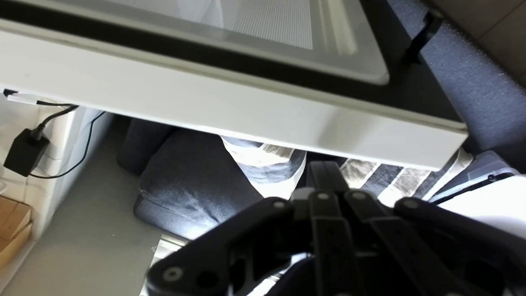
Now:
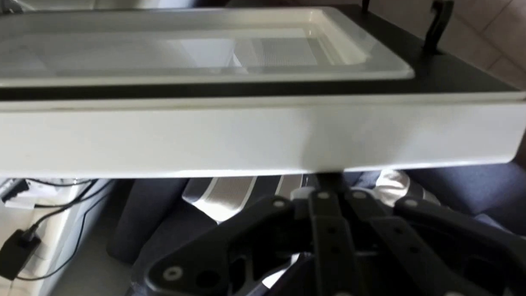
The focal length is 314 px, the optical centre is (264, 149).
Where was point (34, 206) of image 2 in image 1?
[38, 102]
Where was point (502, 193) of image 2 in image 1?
[515, 131]
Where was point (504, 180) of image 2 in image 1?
[521, 118]
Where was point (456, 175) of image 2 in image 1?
[471, 110]
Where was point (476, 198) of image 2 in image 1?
[487, 134]
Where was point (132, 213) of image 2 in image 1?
[139, 126]
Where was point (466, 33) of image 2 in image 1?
out of view
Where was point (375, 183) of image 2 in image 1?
hidden
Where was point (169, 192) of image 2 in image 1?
hidden
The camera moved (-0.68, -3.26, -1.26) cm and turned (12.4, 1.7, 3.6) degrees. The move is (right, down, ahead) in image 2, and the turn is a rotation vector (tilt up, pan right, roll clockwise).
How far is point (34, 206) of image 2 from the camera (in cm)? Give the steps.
Match in image 1: (38, 102)
Lens distortion: small
With the camera's turn undone = (38, 102) rotated by (-12.4, -1.7, -3.6) degrees = (24, 185)
Shift in y = 185 - 206 = -21 px
Pixels from centre = 185 - 149 = 36 px
Depth = (focal length · move down - pixels from centre · move ahead) / shift = (314 · (-3.26) - 36 · (-1.26)) / (-21) = (-1023.64 - (-45.36)) / (-21) = -978.28 / (-21) = 46.6 cm
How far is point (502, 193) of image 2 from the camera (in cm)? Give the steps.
Match in image 1: (515, 131)
Lens distortion: small
With the camera's turn undone = (515, 131) rotated by (-12.4, -1.7, -3.6) degrees = (502, 184)
Shift in y = 184 - 193 = -9 px, too small to triangulate
Depth by eye ≈ 106.4 cm
